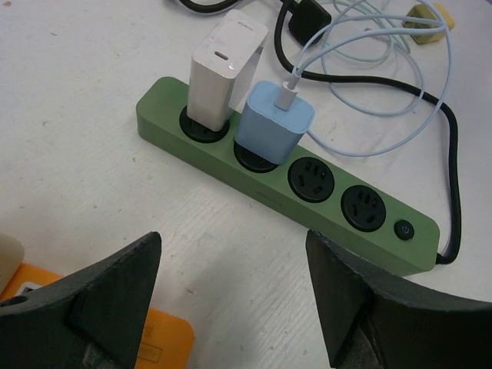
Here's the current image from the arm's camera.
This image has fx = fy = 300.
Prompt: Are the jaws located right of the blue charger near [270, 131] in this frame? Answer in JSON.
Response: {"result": false}

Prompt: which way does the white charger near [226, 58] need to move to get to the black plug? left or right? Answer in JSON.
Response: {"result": "right"}

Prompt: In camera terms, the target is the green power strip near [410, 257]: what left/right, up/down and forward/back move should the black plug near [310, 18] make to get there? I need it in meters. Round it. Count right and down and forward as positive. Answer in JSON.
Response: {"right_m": 0.06, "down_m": 0.22, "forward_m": -0.08}

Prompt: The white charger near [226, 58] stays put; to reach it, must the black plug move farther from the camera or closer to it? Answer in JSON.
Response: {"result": "closer"}

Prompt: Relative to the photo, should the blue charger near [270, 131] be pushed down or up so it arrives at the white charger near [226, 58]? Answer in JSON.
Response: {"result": "up"}

